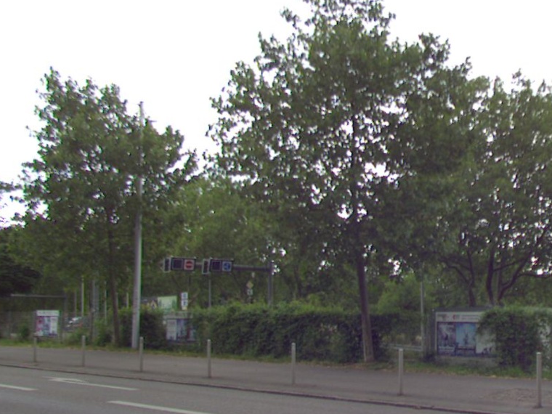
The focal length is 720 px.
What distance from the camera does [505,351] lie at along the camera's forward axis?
1695 cm

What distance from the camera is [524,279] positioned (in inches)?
1716

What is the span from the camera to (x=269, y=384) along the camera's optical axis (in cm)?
1630

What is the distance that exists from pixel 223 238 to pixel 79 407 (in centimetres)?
4836

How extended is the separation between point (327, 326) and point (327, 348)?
2.09ft

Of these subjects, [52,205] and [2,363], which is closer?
[2,363]

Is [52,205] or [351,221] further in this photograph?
[52,205]

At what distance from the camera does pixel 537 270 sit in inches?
1628

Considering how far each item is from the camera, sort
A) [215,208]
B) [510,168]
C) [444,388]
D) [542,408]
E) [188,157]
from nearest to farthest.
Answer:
1. [542,408]
2. [444,388]
3. [188,157]
4. [510,168]
5. [215,208]

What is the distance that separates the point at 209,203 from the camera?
62.0 meters

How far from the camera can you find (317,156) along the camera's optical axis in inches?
681

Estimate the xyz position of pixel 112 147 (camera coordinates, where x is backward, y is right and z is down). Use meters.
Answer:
(-26.18, -5.31, -1.87)

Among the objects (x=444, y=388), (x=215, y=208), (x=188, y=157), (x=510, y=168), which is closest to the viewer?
(x=444, y=388)

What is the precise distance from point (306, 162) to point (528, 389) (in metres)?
7.69

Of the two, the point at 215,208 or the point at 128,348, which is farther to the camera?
the point at 215,208

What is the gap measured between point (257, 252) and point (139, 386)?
34352mm

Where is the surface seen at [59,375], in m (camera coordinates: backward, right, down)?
(-21.50, -6.00, 4.65)

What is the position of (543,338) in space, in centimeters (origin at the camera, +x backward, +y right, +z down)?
(-1651, 642, 302)

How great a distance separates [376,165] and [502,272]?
24.4 meters

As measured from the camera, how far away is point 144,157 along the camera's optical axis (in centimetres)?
2761

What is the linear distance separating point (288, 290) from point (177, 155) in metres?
34.5

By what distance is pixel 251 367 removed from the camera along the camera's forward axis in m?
20.7

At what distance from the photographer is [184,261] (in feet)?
179
